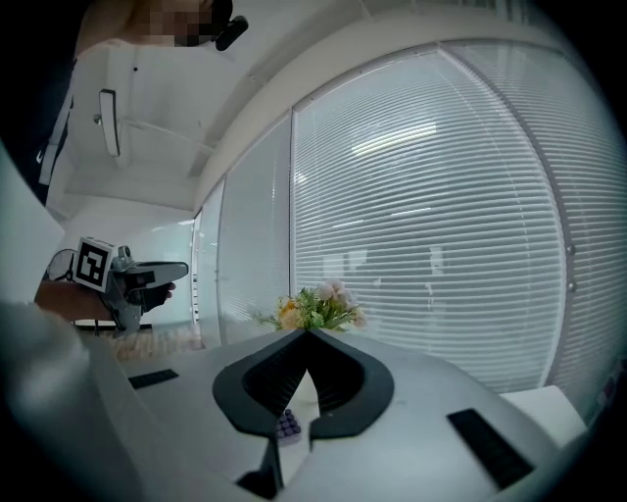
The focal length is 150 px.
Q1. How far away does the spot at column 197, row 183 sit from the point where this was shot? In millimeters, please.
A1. I'd estimate 2451 millimeters.

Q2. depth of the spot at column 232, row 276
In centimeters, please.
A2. Its depth is about 107.9 centimeters.

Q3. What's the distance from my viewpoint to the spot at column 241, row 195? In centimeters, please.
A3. Its depth is about 105.7 centimeters.

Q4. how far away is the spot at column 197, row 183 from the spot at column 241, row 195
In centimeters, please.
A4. Close to 253.3 centimeters.

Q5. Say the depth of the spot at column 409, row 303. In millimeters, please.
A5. Maybe 389 millimeters.

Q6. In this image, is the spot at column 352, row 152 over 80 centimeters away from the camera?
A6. Nope

